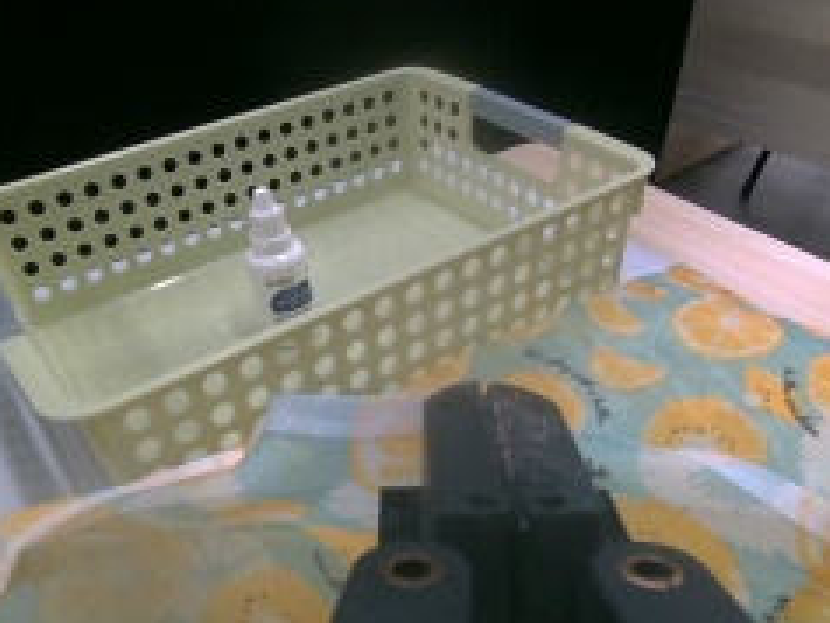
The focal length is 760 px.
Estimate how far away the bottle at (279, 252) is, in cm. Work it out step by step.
Actual span ~ 2.9 cm
Opposite edges: (245, 259), (303, 248)
Span in pixels = sqrt((303 - 245)**2 + (259 - 248)**2) = 59 px
Distance = focal length * actual span / span in pixels = 760 * 2.9 / 59 = 37.4 cm
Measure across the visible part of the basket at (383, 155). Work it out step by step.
Actual span ~ 29.6 cm
Opposite edges: (0, 352), (648, 158)
Span in pixels = sqrt((648 - 0)**2 + (352 - 158)**2) = 676 px
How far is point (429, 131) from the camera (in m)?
0.49
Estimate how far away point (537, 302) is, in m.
0.37
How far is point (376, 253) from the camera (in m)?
0.47
